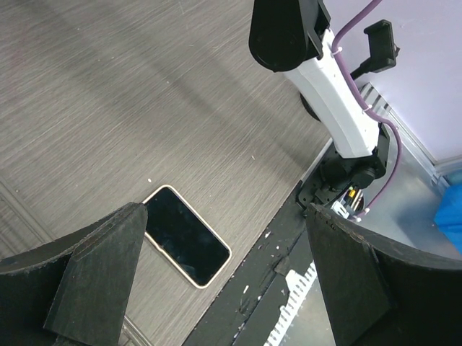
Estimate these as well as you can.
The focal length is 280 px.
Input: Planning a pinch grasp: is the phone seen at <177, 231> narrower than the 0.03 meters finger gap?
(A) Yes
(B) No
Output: (B)
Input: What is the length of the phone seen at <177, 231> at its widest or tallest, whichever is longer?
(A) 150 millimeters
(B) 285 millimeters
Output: (A)
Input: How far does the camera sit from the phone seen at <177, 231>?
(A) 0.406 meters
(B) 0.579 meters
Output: (A)
